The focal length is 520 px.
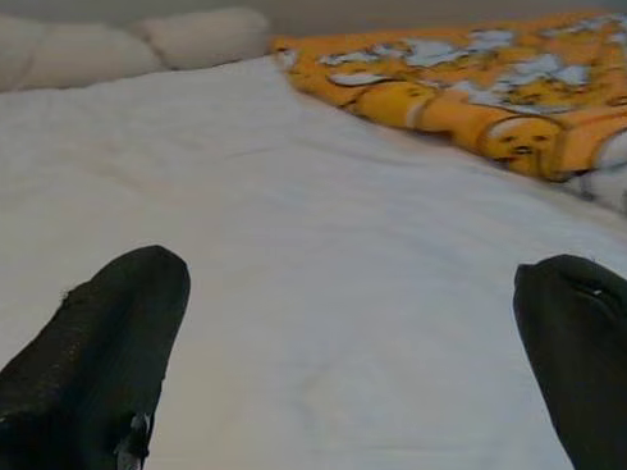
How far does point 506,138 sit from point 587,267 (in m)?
0.54

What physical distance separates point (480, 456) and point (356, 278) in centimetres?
18.4

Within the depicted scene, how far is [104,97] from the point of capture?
974 millimetres

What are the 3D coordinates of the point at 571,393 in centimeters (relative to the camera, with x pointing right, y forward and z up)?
(4.0, 8.1, -2.5)

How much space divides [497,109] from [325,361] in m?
0.40

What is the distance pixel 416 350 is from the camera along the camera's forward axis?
0.38 metres

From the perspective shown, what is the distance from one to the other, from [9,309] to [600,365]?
0.48m

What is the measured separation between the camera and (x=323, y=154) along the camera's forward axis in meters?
0.69

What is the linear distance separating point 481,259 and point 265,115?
48.8cm

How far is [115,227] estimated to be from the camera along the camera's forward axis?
0.56 metres

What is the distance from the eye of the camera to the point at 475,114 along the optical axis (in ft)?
2.07

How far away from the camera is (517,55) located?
0.99 m

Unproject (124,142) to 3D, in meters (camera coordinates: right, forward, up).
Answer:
(-0.283, 0.779, 0.138)

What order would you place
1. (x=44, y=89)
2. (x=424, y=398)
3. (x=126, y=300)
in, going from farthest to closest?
(x=44, y=89), (x=424, y=398), (x=126, y=300)

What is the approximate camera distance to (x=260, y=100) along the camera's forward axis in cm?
90.1

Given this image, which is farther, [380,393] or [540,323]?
[380,393]

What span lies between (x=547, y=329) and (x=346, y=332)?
0.31 meters

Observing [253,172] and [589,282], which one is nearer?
[589,282]

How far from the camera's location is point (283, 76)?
1.02 m

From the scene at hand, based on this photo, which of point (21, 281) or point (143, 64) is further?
point (143, 64)

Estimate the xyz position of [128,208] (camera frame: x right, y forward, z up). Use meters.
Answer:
(-0.211, 0.594, 0.030)

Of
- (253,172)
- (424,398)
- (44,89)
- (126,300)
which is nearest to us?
(126,300)

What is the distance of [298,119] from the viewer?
2.656ft
